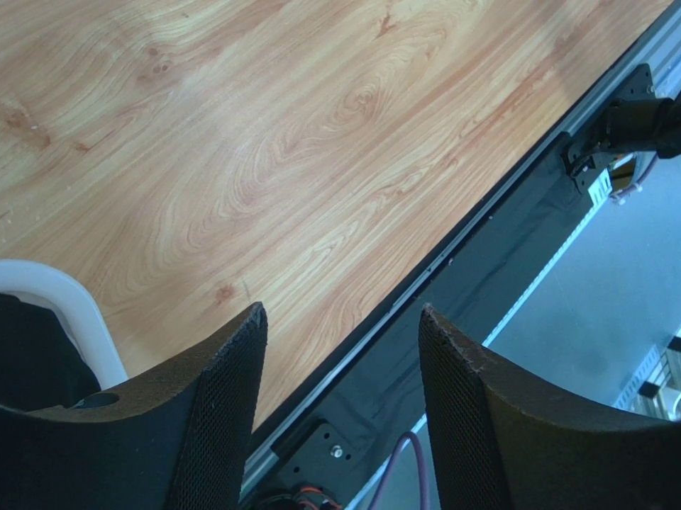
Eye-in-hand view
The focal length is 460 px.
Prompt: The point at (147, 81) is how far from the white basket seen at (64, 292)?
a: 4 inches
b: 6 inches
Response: b

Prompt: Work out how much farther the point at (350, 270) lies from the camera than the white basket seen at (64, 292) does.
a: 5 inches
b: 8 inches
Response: b

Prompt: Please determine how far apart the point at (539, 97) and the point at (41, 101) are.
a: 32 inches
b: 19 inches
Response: b

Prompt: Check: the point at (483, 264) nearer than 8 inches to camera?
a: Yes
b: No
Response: b

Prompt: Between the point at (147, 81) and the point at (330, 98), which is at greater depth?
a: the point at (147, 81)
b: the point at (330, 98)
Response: b

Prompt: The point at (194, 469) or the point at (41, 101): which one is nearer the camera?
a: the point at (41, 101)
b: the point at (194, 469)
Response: b

